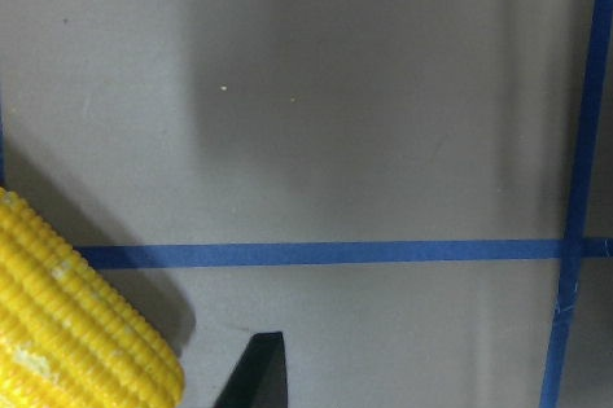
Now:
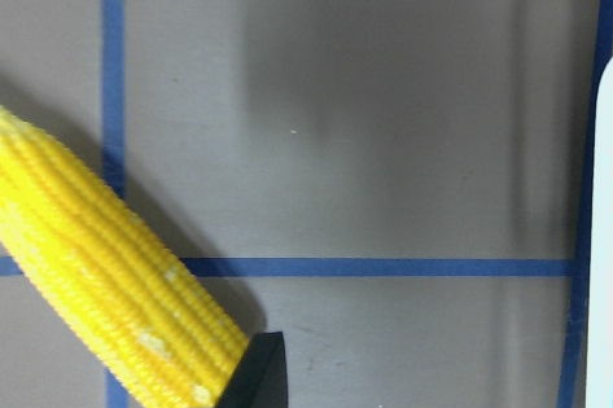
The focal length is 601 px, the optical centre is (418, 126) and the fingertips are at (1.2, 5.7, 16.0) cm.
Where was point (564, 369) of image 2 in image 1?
[549, 364]
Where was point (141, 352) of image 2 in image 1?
[19, 374]
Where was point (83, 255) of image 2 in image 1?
out of view
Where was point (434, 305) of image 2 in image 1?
[400, 295]
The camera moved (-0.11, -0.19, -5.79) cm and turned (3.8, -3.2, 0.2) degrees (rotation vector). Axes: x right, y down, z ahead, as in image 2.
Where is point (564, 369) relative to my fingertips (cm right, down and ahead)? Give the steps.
Same point in image 1: (549, 364)
Lens distortion: small
With the camera's turn undone = (549, 364) rotated by (-3.8, 3.2, -0.2) degrees = (590, 415)
Parallax in y = 415 − 369 = 46 px
Pixels from centre = 415 − 126 = 289 px
Depth = (focal length × move down − pixels from centre × move ahead) ÷ parallax = (601 × (-0.19) − 289 × (-5.79)) ÷ 46 = (-114.19 − (-1673.31)) ÷ 46 = 1559.12 ÷ 46 = 33.9 cm
Right of the camera = (x − centre x) × depth ÷ focal length = (564 − 418) × 33.9 ÷ 601 = 8.2 cm
Down from the camera = (y − centre y) × depth ÷ focal length = (369 − 126) × 33.9 ÷ 601 = 13.7 cm
From the fingertips = (right, down, depth) − fingertips = (8.2, 13.7, 33.9) − (1.2, 5.7, 16.0) = (7.0, 8.0, 17.9) cm
Is that point where the fingertips would close? no
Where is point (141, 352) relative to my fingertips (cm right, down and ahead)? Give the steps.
Same point in image 1: (19, 374)
Lens distortion: small
With the camera's turn undone = (19, 374) rotated by (-3.8, 3.2, -0.2) degrees = (56, 414)
Parallax in x = 56 − 141 = -85 px
Pixels from centre = 56 − 418 = -362 px
Depth = (focal length × move right − pixels from centre × move ahead) ÷ parallax = (601 × (-0.11) − (-362) × (-5.79)) ÷ (-85) = (-66.11 − 2095.98) ÷ (-85) = -2162.09 ÷ (-85) = 25.4 cm
Right of the camera = (x − centre x) × depth ÷ focal length = (141 − 418) × 25.4 ÷ 601 = -11.7 cm
Down from the camera = (y − centre y) × depth ÷ focal length = (352 − 126) × 25.4 ÷ 601 = 9.6 cm
From the fingertips = (right, down, depth) − fingertips = (-11.7, 9.6, 25.4) − (1.2, 5.7, 16.0) = (-12.9, 3.9, 9.4) cm
Is that point where the fingertips would close? no
